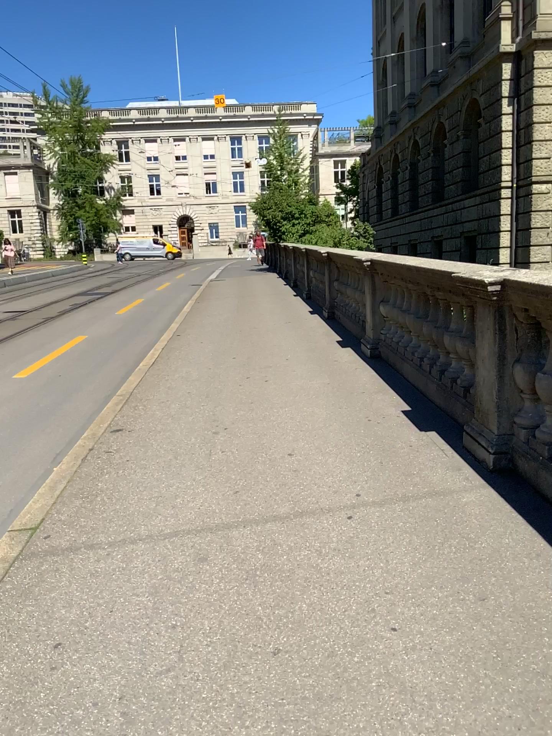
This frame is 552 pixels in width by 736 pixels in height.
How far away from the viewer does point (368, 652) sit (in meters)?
2.02

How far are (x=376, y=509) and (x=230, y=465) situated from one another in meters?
1.06

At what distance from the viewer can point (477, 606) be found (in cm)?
220

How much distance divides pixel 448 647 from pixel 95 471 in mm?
2493

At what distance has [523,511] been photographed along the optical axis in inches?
111

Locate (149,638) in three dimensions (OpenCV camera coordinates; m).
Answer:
(-0.46, 0.97, 2.19)

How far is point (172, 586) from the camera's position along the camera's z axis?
2500mm

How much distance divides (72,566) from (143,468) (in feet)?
3.64

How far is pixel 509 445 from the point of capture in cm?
334

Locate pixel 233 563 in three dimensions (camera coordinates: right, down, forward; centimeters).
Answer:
(-19, 85, 264)

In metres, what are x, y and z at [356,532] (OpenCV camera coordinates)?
(0.37, 0.77, 2.82)

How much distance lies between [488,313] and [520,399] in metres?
0.49

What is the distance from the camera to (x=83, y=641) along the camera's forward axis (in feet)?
7.21

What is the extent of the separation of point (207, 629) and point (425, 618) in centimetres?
78

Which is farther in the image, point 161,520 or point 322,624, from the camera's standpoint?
point 161,520

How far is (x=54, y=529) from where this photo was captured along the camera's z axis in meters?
3.09

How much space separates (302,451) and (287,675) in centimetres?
197

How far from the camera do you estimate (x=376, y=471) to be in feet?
11.4

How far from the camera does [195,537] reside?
289cm
